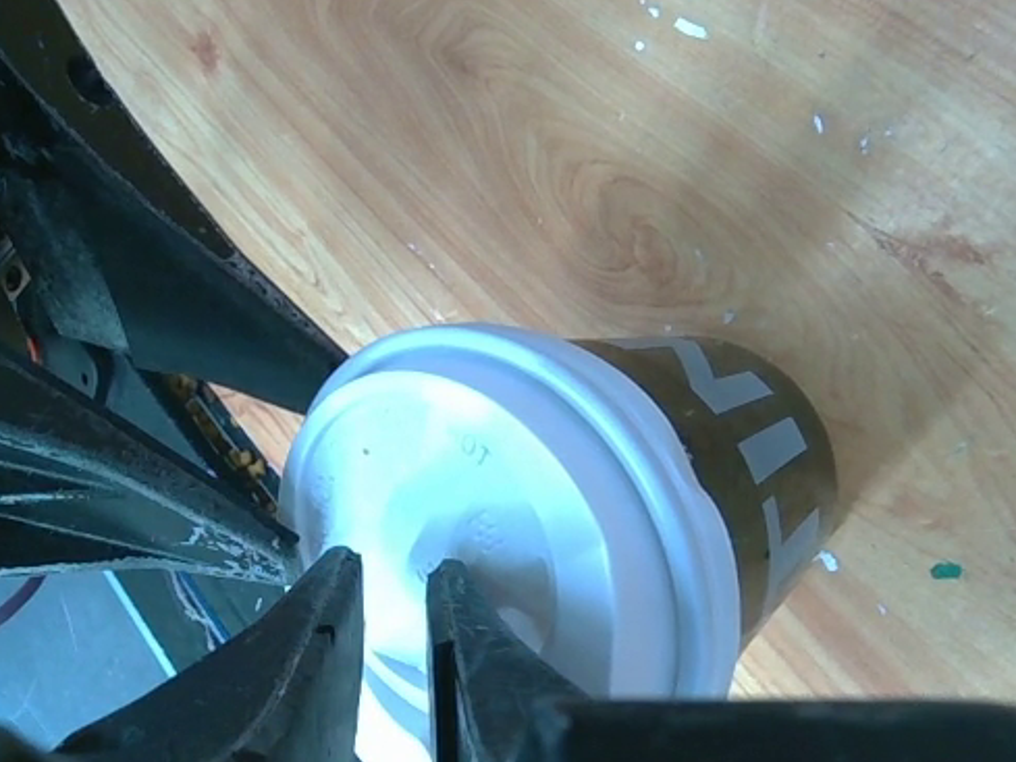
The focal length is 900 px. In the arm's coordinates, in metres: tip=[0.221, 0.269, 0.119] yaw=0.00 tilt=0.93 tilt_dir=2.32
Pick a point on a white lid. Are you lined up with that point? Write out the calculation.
White lid: pixel (485, 451)
Where the gripper would land if it went straight down: (408, 564)
Offset right in the image ≈ 0.016 m
Offset up in the image ≈ 0.022 m
Image right, in the arm's axes = (cos(yaw), sin(yaw)) = (cos(0.00), sin(0.00)) = (1.000, 0.000)
Image up, in the arm's axes = (-sin(yaw), cos(yaw)) = (0.000, 1.000)
Move = offset right * image right + offset up * image up = 0.016 * (1.000, 0.000) + 0.022 * (0.000, 1.000) = (0.016, 0.022) m
Goal = tip + move = (0.221, 0.269) + (0.016, 0.022) = (0.237, 0.291) m
Distance to move = sqrt(0.016^2 + 0.022^2) = 0.027 m
Lined up (within 0.02 m)? 0.027 >= 0.02, so no
